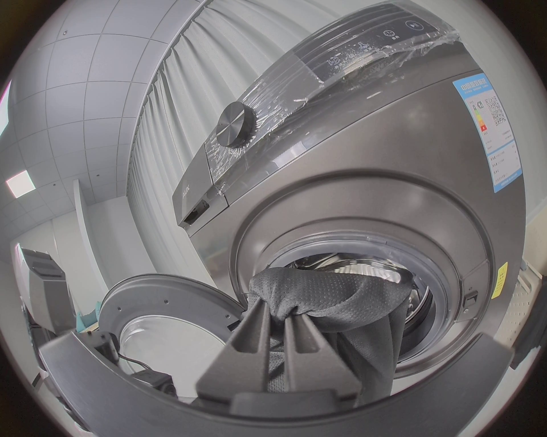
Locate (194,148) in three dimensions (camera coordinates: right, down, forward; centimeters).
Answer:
(-60.5, -52.8, 98.5)

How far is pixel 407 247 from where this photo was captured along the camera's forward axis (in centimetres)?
12.2

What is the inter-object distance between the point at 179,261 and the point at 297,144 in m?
2.153

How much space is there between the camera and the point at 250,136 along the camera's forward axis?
16.0 centimetres

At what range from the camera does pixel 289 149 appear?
14.8 centimetres

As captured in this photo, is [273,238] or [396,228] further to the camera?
[273,238]

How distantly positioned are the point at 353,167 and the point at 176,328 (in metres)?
0.412

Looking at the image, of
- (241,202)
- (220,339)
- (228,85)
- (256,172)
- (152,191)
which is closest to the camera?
(256,172)

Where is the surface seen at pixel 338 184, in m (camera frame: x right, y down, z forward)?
(0.066, -0.034, 0.143)

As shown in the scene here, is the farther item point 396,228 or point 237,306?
point 237,306

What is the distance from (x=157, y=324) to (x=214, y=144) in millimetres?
375

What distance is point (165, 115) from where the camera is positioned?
1.130 metres

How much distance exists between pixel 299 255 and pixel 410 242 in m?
0.134

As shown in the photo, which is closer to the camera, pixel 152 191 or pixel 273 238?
pixel 273 238

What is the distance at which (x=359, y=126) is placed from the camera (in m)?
0.108

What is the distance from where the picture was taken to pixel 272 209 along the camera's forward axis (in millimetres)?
197

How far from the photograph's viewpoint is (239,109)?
149mm

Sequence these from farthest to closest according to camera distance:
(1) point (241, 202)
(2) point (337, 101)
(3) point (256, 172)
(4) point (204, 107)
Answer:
(4) point (204, 107)
(1) point (241, 202)
(3) point (256, 172)
(2) point (337, 101)

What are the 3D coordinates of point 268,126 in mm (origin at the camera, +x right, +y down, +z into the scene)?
(-6, -99, 144)

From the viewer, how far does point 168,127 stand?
3.709 feet

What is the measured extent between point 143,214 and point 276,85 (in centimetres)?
345.4

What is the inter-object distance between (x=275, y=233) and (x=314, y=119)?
15.1 cm

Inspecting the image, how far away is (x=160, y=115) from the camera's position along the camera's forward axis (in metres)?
1.182
